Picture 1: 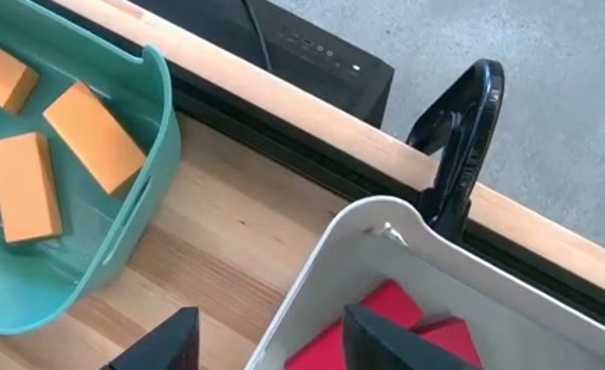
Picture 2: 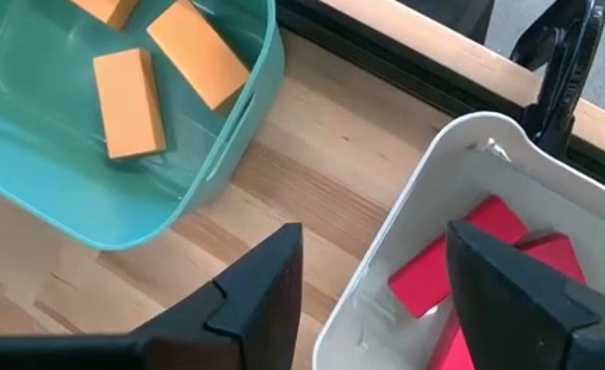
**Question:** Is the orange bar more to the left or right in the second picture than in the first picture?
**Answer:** right

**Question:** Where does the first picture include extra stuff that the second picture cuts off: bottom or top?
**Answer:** top

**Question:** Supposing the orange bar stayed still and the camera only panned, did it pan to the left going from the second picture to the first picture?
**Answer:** no

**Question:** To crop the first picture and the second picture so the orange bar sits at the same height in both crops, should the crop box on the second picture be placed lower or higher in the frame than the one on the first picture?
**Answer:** higher

